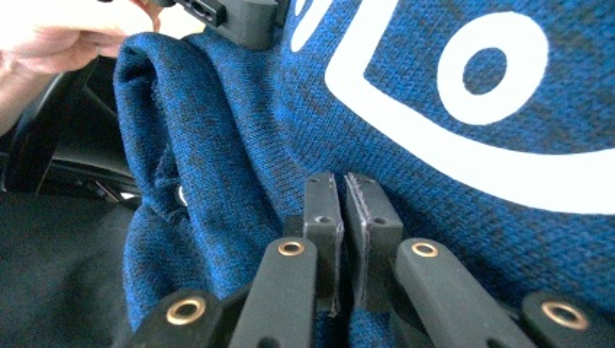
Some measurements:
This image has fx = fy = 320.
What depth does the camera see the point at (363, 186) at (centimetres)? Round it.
10 cm.

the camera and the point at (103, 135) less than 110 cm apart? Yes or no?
Yes.

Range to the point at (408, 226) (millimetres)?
96 mm.

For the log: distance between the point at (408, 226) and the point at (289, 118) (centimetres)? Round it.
8 cm.

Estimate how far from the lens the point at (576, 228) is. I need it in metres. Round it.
0.08 m.

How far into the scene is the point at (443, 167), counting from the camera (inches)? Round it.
4 in.

